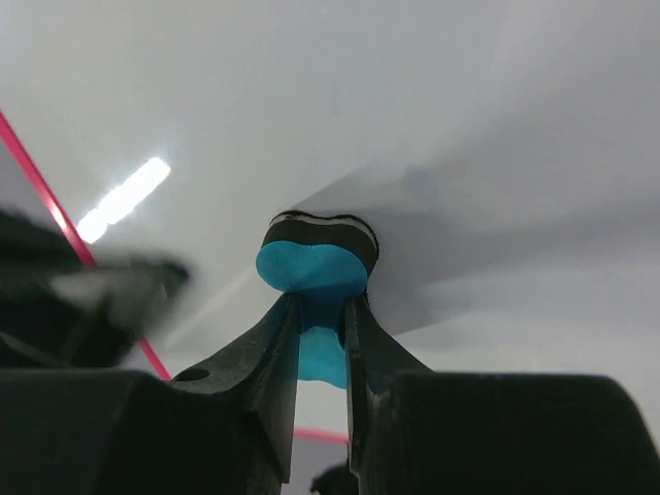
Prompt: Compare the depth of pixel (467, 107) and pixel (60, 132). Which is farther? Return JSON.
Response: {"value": "pixel (60, 132)"}

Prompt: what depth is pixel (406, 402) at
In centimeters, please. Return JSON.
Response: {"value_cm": 3.2}

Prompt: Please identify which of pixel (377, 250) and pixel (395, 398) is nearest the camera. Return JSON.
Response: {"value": "pixel (395, 398)"}

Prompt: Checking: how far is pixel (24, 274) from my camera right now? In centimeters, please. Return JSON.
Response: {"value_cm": 16.9}

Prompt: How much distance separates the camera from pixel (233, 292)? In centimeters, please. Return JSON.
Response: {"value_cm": 17.4}

